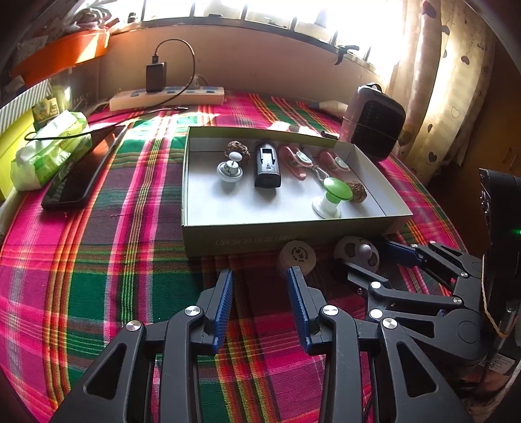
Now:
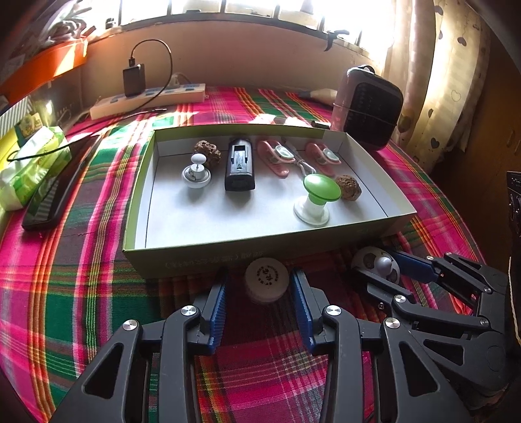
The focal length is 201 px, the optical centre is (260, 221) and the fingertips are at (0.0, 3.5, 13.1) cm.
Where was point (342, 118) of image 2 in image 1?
[350, 131]
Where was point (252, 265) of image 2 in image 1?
[287, 246]
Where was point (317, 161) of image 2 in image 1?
[329, 167]
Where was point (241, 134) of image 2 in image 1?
[266, 139]
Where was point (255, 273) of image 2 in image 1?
[290, 251]
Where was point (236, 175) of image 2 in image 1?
[267, 174]
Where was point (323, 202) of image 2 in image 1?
[338, 201]
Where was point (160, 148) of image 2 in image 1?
[191, 143]
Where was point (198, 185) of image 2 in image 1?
[232, 179]
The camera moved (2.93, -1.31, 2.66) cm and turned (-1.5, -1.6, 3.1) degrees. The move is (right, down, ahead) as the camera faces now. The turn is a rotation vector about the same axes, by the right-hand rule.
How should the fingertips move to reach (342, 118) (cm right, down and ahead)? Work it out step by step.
In image 1: (350, 131)
Lens distortion: too large to triangulate
Depth ≈ 26.1 cm
Right of the camera ≈ 12.6 cm
Down from the camera ≈ -15.8 cm
From the fingertips = (right, down, depth) - fingertips = (12.6, -15.8, 26.1) - (0.0, 3.5, 13.1) = (12.6, -19.3, 13.0) cm
Between the fingers? no
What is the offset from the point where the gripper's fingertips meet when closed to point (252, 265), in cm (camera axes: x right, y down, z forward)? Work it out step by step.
In image 1: (287, 246)
Lens distortion: small
Corrected for the turn = (287, 246) rotated by (1.5, 1.6, -3.1) degrees = (294, 239)
Disparity in x = 294 - 252 = 42 px
Pixels from centre = 294 - 260 = 34 px
Depth = (focal length * move right - pixels from centre * move ahead) / disparity = (201 * 2.93 - 34 * 2.66) / 42 = (588.93 - 90.44) / 42 = 498.49 / 42 = 11.9 cm
Right of the camera = (x - centre x) * depth / focal length = (252 - 260) * 11.9 / 201 = -0.5 cm
Down from the camera = (y - centre y) * depth / focal length = (265 - 221) * 11.9 / 201 = 2.6 cm
From the fingertips = (right, down, depth) - fingertips = (-0.5, 2.6, 11.9) - (0.0, 3.5, 13.1) = (-0.5, -0.9, -1.2) cm
Between the fingers? maybe
